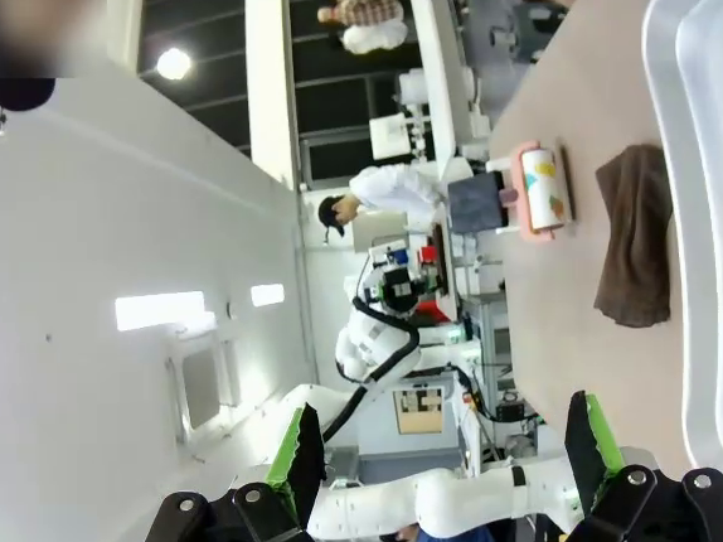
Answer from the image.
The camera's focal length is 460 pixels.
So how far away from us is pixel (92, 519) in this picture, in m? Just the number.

1.68

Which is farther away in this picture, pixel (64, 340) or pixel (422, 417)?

pixel (422, 417)

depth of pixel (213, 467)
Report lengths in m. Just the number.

2.91

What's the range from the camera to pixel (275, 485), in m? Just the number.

0.09

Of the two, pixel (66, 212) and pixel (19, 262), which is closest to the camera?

pixel (19, 262)

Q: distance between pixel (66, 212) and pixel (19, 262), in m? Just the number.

0.41

